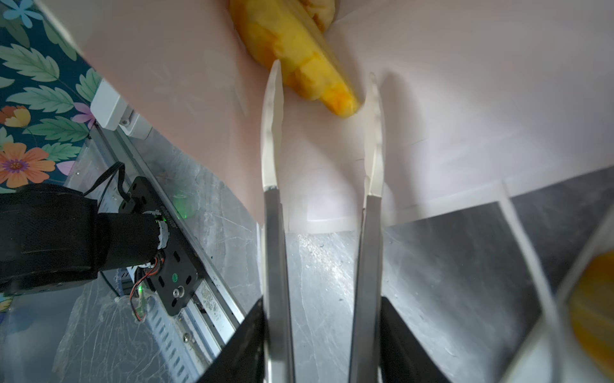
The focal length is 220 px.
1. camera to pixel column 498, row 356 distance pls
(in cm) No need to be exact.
15 centimetres.
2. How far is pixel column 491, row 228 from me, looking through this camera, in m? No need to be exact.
0.16 metres.
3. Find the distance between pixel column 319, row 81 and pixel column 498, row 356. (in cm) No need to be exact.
22 centimetres.
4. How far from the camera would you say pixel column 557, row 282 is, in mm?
142 millimetres.
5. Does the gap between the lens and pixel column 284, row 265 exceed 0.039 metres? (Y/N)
Y.
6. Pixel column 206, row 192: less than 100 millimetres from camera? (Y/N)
N.
